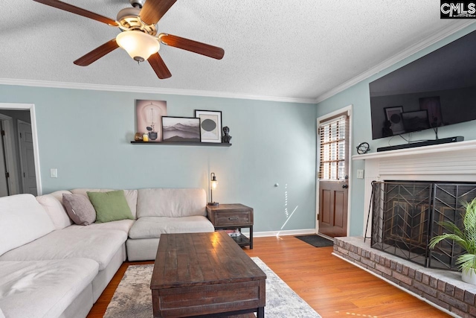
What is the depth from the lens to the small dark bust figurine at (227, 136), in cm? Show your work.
Opposite edges: (227, 126), (226, 143)
Physical span across the view ≈ 28.5 cm
Span in the image = √((227 − 226)² + (143 − 126)²) = 17 px
Focal length ≈ 220 px
Distance from the camera = focal length × physical span ÷ span in the image = 220 × 28.5 ÷ 17 = 368.8 cm
